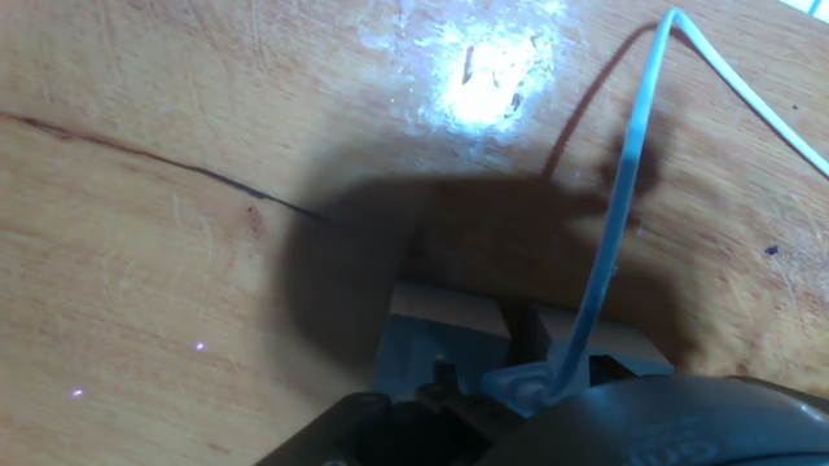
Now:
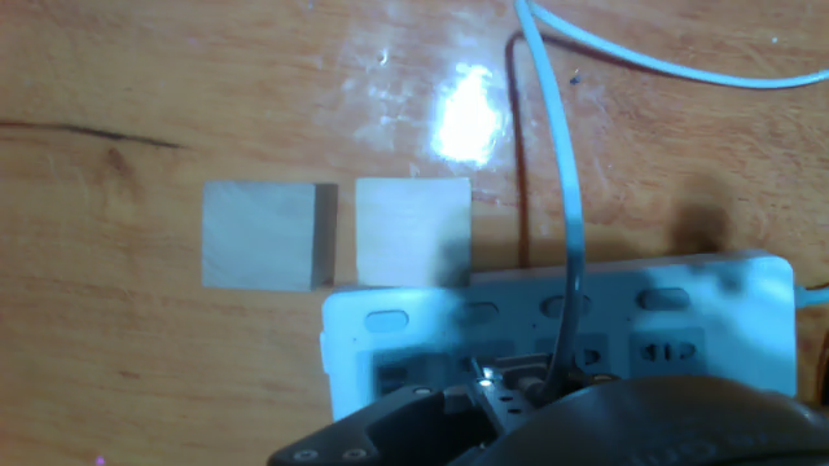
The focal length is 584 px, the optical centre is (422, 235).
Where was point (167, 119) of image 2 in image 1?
[323, 189]
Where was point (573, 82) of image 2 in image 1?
[769, 251]
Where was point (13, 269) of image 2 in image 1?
[105, 312]
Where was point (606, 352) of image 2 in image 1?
out of view
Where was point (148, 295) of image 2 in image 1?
[258, 371]
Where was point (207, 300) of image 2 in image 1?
[323, 389]
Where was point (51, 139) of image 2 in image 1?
[180, 179]
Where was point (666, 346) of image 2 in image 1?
out of view
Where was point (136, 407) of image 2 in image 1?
out of view
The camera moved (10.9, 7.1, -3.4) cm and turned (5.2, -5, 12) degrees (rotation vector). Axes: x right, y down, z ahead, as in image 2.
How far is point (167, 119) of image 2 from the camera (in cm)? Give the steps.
Match in image 1: (323, 189)
Lens distortion: small
Without the rotation = (323, 189) rotated by (-5.2, 5, -12) degrees = (373, 258)
Disparity in x = 373 − 167 = 206 px
Pixels from centre = 373 − 422 = -49 px
Depth = (focal length × move right − pixels from centre × move ahead) / disparity = (584 × 10.9 − (-49) × (-3.4)) / 206 = (6365.6 − 166.6) / 206 = 6199 / 206 = 30.1 cm
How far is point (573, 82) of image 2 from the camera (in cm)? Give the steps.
Match in image 1: (769, 251)
Lens distortion: small
Without the rotation = (769, 251) rotated by (-5.2, 5, -12) degrees = (843, 224)
Disparity in x = 843 − 573 = 270 px
Pixels from centre = 843 − 422 = 421 px
Depth = (focal length × move right − pixels from centre × move ahead) / disparity = (584 × 10.9 − 421 × (-3.4)) / 270 = (6365.6 − (-1431.4)) / 270 = 7797 / 270 = 28.9 cm
